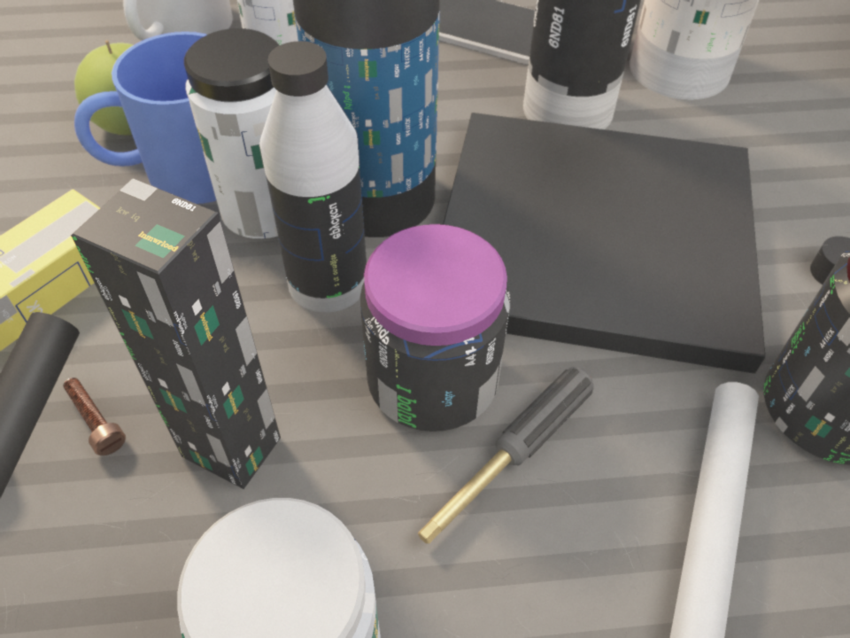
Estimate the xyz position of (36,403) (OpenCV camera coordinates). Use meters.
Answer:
(-0.164, 0.036, 0.332)

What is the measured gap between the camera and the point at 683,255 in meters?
0.536

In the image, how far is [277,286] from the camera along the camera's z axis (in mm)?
543

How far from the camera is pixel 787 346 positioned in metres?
0.458

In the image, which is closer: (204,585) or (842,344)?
(204,585)

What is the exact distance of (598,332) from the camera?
49.9cm

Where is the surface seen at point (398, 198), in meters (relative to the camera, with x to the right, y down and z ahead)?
(-0.018, -0.084, 0.547)

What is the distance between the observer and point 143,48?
566 millimetres

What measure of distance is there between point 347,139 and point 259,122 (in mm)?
80

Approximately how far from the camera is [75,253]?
1.694 ft

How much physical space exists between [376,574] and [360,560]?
10.4 cm

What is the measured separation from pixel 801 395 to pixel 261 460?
0.310 meters

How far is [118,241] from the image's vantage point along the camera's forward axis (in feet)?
1.019

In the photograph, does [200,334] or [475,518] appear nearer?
[200,334]

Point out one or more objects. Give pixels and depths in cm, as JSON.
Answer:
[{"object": "screwdriver", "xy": [520, 440], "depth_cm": 44.8}, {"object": "bolt", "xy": [101, 431], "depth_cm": 45.1}]

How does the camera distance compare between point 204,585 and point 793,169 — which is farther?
point 793,169

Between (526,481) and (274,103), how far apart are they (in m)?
0.254

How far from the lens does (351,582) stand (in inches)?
12.45
